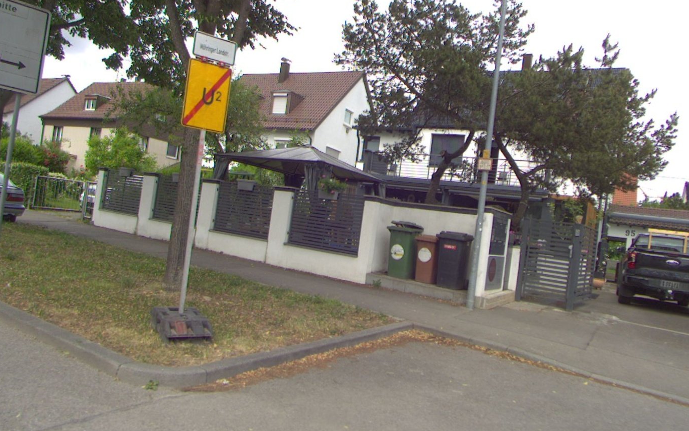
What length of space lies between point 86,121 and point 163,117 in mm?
30344

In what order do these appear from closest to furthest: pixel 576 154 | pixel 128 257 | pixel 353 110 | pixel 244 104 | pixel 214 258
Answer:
pixel 128 257 < pixel 576 154 < pixel 214 258 < pixel 244 104 < pixel 353 110

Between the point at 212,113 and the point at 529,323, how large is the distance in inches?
231

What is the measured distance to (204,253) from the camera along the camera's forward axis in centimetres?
1239

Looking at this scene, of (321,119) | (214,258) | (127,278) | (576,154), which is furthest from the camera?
(321,119)

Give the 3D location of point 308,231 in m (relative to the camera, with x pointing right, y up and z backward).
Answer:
(-0.86, -0.37, -11.97)

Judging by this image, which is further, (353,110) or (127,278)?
(353,110)

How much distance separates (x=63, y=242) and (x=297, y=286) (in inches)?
213

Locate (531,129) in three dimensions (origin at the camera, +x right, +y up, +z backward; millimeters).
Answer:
(3775, 1661, -9838)

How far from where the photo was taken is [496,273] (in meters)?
9.29

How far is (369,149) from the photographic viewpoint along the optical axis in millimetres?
23591

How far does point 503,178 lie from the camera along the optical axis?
18282 millimetres

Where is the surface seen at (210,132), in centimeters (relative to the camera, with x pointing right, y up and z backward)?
(-131, 78, -496)

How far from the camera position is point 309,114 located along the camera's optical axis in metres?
31.7

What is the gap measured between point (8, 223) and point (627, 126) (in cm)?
1455

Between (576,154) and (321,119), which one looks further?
(321,119)

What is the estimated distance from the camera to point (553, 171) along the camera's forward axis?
935 centimetres

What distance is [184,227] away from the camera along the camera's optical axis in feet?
22.4

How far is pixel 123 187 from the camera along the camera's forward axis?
15.2 m

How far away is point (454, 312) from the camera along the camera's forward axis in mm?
8201

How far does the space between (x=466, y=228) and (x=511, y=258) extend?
1116 millimetres

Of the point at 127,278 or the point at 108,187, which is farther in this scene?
the point at 108,187

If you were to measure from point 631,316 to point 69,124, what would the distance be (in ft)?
147
